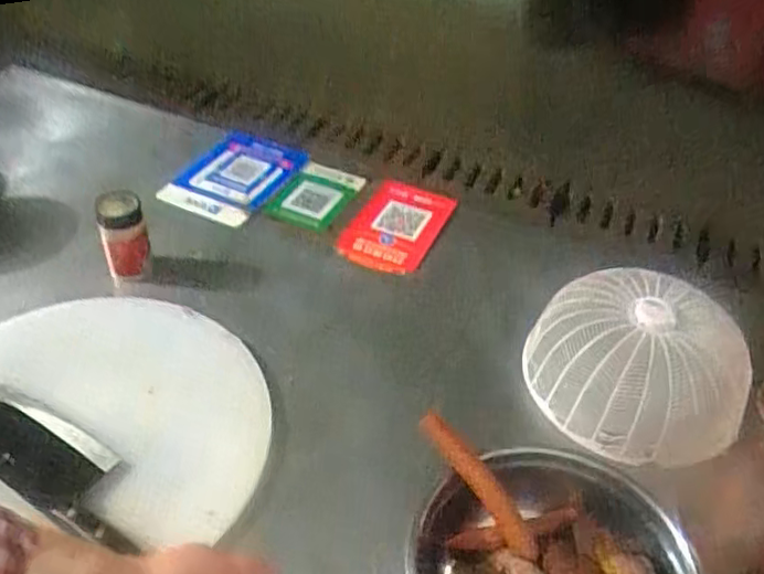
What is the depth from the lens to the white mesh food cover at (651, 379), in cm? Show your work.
Edge pixels: (521, 366), (752, 366)
True span across the line of sight ≈ 25.4 cm
Span in pixels = 752 − 521 = 231 px
Focal length ≈ 700 px
Distance = focal length × true span ÷ span in pixels = 700 × 25.4 ÷ 231 = 77.0 cm
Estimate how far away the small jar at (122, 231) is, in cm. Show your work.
Edge pixels: (113, 190), (135, 280)
True span across the line of sight ≈ 12.0 cm
Span in pixels = √((135 − 113)² + (280 − 190)²) = 93 px
Distance = focal length × true span ÷ span in pixels = 700 × 12.0 ÷ 93 = 90.3 cm
